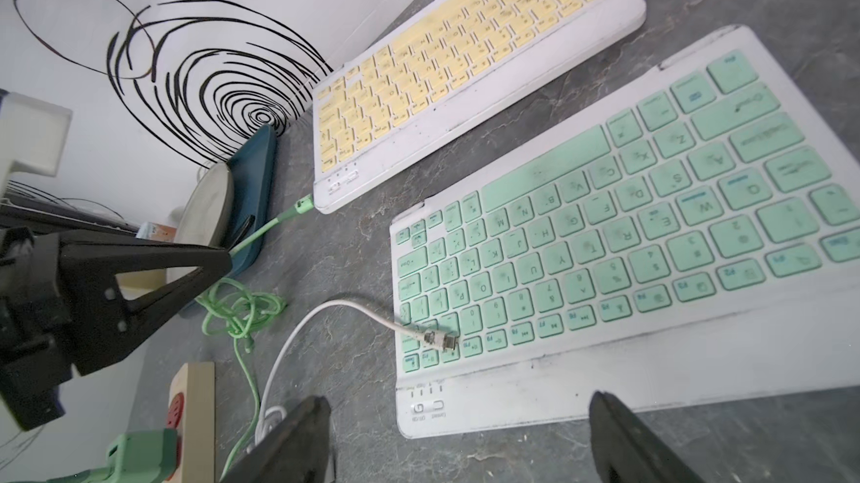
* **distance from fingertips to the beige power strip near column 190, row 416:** 41.7 cm
